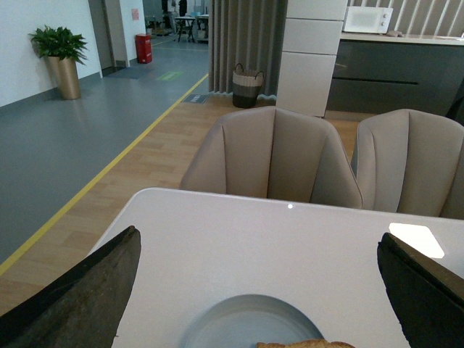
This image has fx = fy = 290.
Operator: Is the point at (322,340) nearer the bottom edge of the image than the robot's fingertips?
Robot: yes
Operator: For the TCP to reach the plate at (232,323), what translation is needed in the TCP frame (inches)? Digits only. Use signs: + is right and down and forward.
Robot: [-0.3, +13.5, +7.6]
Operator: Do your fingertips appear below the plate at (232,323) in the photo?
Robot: no
